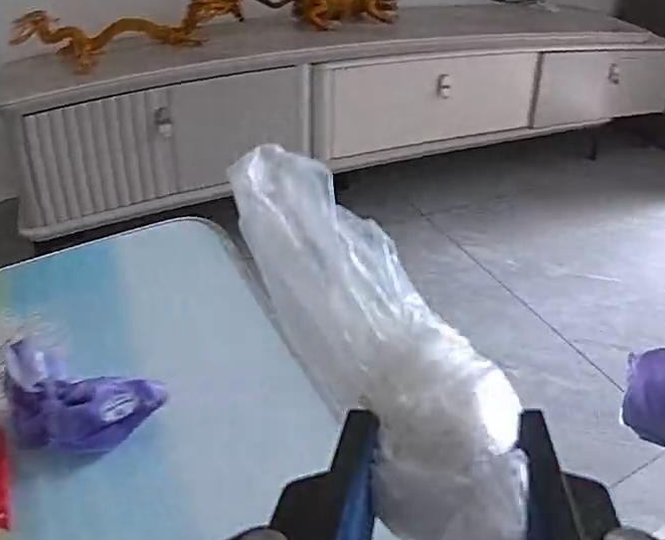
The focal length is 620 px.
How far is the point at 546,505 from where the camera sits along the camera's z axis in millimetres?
84

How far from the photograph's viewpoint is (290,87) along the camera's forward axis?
3.986 feet

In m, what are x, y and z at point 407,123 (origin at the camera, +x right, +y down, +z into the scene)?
(0.168, -0.337, 1.384)

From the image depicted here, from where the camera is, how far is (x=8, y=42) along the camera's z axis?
115.5 cm

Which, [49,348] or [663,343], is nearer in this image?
[49,348]

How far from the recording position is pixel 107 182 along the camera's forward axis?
3.770 feet

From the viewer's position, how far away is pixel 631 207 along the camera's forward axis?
1476mm

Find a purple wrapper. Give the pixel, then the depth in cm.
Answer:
(84, 408), 29.3 cm

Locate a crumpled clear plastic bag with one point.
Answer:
(395, 373)

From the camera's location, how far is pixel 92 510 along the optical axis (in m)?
0.279

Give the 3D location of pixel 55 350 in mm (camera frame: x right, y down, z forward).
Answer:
(-183, 52, 375)

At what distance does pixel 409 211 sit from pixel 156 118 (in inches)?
25.00

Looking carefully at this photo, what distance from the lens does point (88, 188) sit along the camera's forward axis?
44.90 inches

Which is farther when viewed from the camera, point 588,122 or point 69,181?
point 588,122

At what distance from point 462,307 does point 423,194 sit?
1.489 feet

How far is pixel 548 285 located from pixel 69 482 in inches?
42.54

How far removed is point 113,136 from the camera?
1.107 meters

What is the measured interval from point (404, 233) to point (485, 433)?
127.5 cm

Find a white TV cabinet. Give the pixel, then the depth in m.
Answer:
[335,112], 1.293 m

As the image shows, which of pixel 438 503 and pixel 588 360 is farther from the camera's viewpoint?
pixel 588 360

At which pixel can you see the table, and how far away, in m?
(214, 313), 0.404 m
